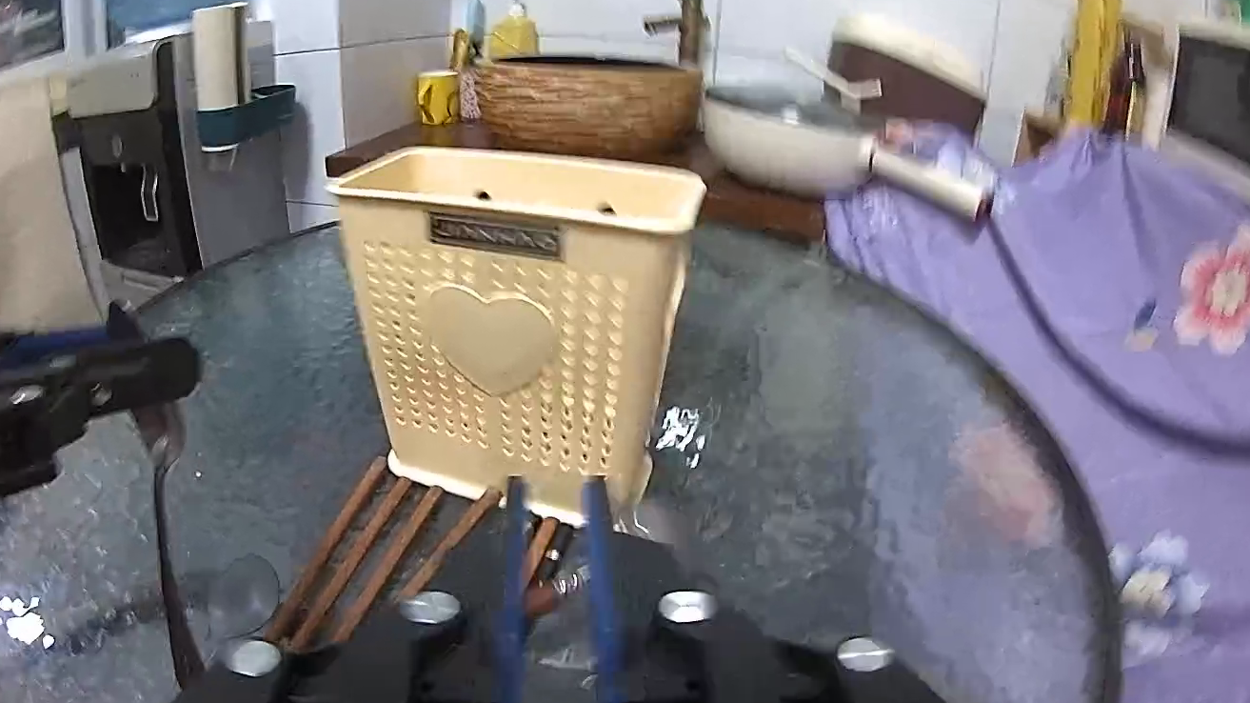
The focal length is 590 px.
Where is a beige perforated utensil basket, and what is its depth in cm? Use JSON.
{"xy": [517, 288], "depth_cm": 21.8}
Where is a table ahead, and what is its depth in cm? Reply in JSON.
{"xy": [819, 420], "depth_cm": 35.3}
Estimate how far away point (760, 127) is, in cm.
70.7
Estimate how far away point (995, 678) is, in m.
0.181
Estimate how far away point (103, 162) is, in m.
0.807
